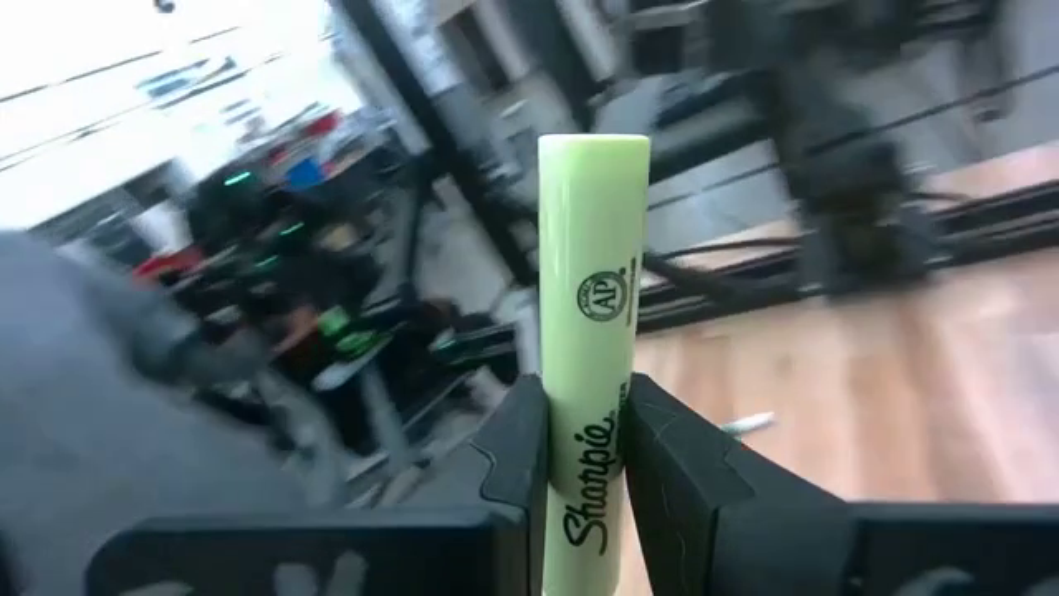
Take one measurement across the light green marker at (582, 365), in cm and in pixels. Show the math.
True size ~ 1.6 cm
Edges: (543, 365), (631, 365)
Apparent size = 631 - 543 = 88 px
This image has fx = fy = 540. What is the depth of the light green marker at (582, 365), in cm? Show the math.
Distance from the camera = focal length * true size / apparent size = 540 * 1.6 / 88 = 9.8 cm
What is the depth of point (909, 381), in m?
0.425
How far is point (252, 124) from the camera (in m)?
3.933
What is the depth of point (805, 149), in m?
0.486
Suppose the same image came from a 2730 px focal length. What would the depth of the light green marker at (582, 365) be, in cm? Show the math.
Distance from the camera = focal length * true size / apparent size = 2730 * 1.6 / 88 = 49.6 cm
